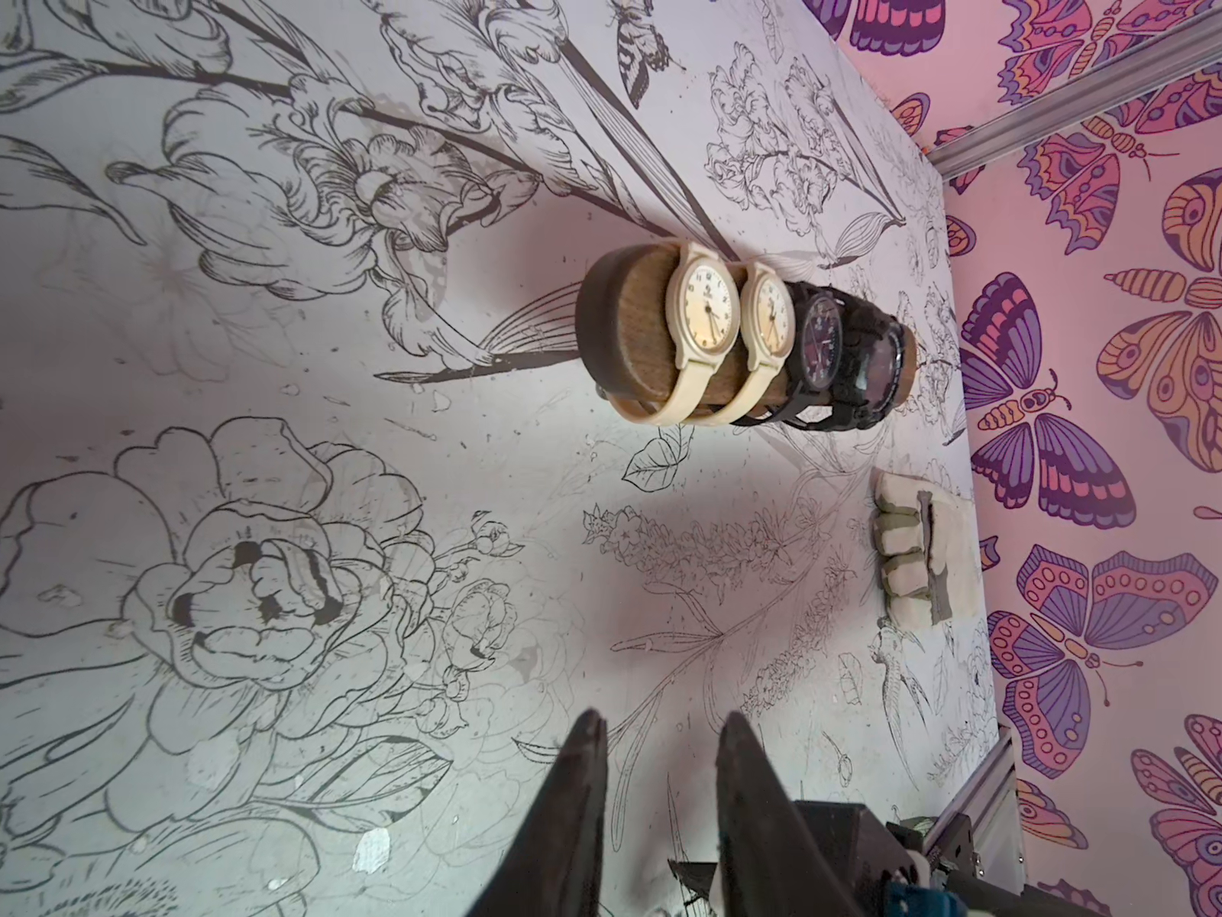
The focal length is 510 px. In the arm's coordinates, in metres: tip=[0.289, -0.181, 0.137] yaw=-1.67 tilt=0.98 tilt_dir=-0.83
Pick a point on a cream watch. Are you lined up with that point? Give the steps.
Cream watch: at (703, 319)
Spot straight below the gripper: (415, 655)
Offset right in the image ≈ 0.049 m
Offset up in the image ≈ 0.104 m
Image right, in the arm's axes = (cos(yaw), sin(yaw)) = (cos(-1.67), sin(-1.67)) = (-0.099, -0.995)
Image up, in the arm's axes = (-sin(yaw), cos(yaw)) = (0.995, -0.099)
Move = offset right × image right + offset up × image up = 0.049 × (-0.099, -0.995) + 0.104 × (0.995, -0.099) = (0.099, -0.059) m
Target = tip + move = (0.289, -0.181) + (0.099, -0.059) = (0.388, -0.240) m
Length of the move = √(0.099² + (-0.059)²) = 0.115 m
Lined up (within 0.02 m)? 0.115 ≥ 0.02, so no
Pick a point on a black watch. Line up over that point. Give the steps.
Black watch: at (816, 358)
Spot straight below the gripper: (415, 655)
Offset right in the image ≈ 0.125 m
Offset up in the image ≈ 0.113 m
Image right, in the arm's axes = (cos(yaw), sin(yaw)) = (cos(-1.67), sin(-1.67)) = (-0.099, -0.995)
Image up, in the arm's axes = (-sin(yaw), cos(yaw)) = (0.995, -0.099)
Move = offset right × image right + offset up × image up = 0.125 × (-0.099, -0.995) + 0.113 × (0.995, -0.099) = (0.100, -0.136) m
Target = tip + move = (0.289, -0.181) + (0.100, -0.136) = (0.389, -0.317) m
Length of the move = √(0.100² + (-0.136)²) = 0.169 m
Lined up already (within 0.02 m)? 0.169 ≥ 0.02, so no
